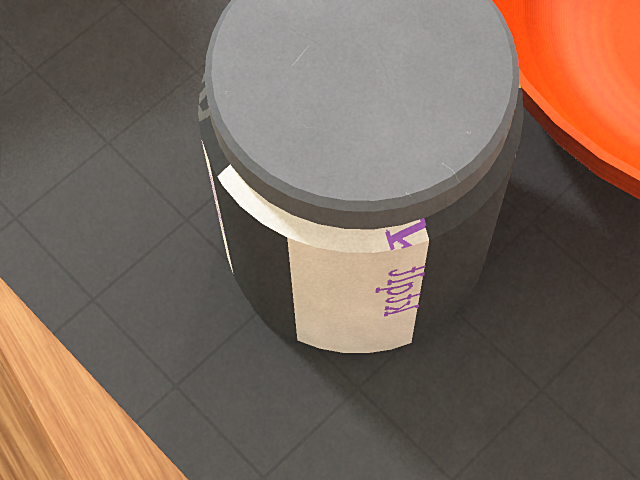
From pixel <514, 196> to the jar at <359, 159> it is 13.1 cm.
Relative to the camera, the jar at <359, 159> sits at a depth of 30.3 cm.
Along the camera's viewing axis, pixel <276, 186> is 30.2 cm out.
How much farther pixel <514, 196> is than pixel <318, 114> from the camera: 11.2 cm.
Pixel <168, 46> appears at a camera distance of 44.7 cm.
